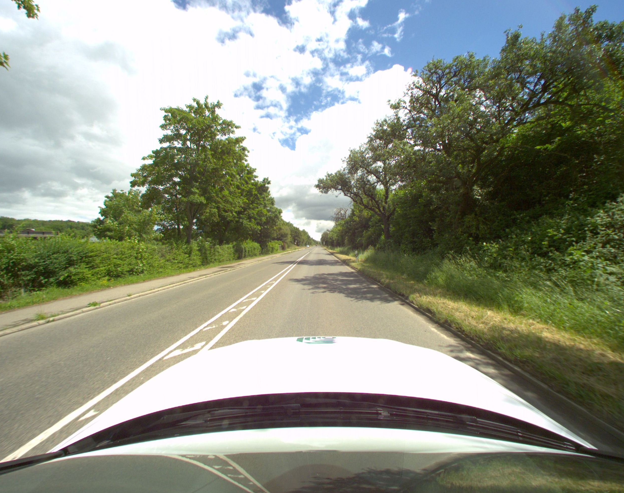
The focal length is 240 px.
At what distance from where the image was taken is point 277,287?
9165 millimetres

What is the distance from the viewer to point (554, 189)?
431 inches

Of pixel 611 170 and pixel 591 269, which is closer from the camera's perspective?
pixel 591 269

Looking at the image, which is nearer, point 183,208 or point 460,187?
point 460,187

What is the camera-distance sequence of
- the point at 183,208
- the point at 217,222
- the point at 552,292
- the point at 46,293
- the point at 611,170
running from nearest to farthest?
1. the point at 552,292
2. the point at 611,170
3. the point at 46,293
4. the point at 183,208
5. the point at 217,222

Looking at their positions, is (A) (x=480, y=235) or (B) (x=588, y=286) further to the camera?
(A) (x=480, y=235)

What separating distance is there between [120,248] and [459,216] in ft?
53.8

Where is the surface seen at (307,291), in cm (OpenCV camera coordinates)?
(-16, 148, 822)

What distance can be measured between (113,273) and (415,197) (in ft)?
53.9

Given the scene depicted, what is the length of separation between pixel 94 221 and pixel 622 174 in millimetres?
51177

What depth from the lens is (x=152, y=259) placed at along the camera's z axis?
15044 millimetres

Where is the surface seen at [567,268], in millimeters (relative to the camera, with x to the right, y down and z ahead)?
(6584, 561, 6260)

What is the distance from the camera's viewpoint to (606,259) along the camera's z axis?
6.12m

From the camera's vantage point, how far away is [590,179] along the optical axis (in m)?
8.42

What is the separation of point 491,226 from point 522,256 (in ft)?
9.16

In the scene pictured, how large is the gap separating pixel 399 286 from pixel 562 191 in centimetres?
837

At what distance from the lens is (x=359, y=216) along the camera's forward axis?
34551 mm

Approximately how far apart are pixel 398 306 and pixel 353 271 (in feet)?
26.9

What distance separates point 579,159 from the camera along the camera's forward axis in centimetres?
859

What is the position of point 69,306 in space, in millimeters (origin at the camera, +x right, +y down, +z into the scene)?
(-7119, 1734, 7208)

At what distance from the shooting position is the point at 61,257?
31.4 feet

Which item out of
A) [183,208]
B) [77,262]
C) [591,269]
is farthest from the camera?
[183,208]

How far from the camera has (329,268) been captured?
16345 mm
